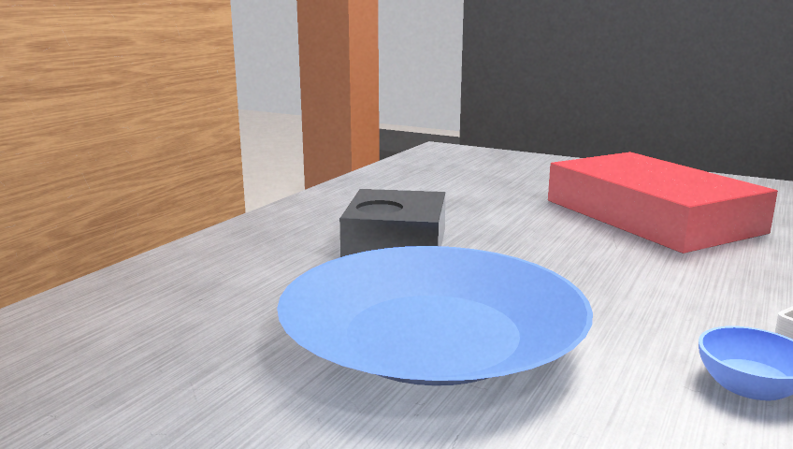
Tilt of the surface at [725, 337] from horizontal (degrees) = 73
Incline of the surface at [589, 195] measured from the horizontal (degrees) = 90
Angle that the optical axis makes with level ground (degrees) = 18
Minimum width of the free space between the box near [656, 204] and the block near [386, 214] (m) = 0.13
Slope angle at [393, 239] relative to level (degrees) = 90
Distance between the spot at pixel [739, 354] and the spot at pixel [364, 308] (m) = 0.21
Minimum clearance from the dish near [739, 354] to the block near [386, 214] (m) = 0.20
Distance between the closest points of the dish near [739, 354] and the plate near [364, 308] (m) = 0.05
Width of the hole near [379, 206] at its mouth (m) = 0.04
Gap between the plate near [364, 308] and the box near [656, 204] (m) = 0.15
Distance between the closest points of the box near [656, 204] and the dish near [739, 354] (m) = 0.16
